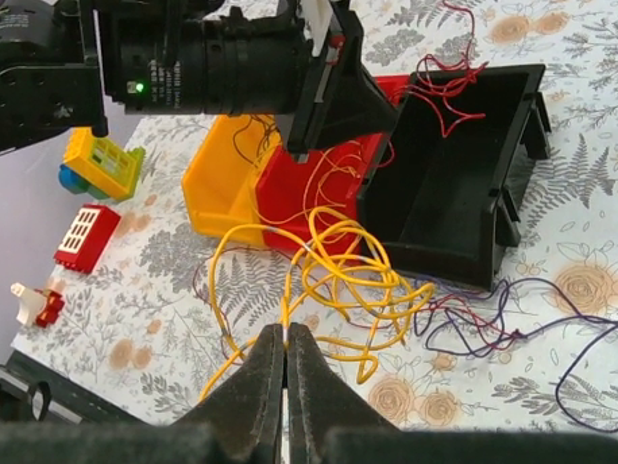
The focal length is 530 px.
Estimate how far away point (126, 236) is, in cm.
76.4
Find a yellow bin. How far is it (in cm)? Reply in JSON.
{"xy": [220, 177], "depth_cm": 64.1}
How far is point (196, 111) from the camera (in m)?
0.33
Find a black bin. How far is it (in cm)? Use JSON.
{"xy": [440, 207], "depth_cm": 49.7}
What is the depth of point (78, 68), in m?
0.27
